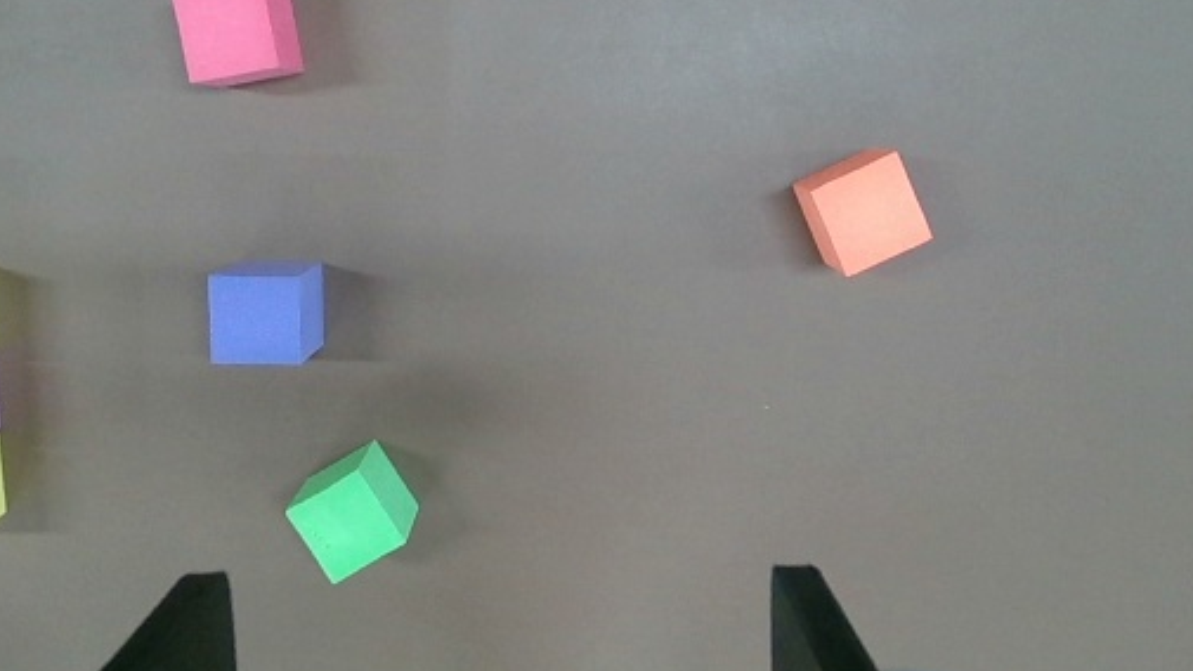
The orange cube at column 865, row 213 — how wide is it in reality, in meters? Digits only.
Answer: 0.067
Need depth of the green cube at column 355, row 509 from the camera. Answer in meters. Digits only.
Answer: 0.608
